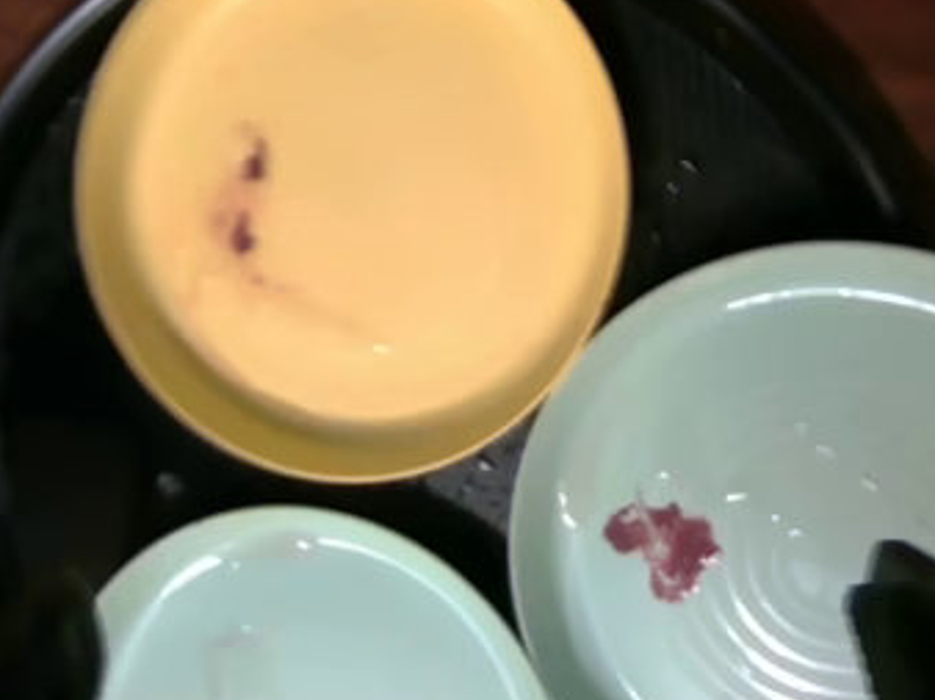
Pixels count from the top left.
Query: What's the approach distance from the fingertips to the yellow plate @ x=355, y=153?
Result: 0.23 m or so.
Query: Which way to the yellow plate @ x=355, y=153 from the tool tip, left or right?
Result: Left, that's it.
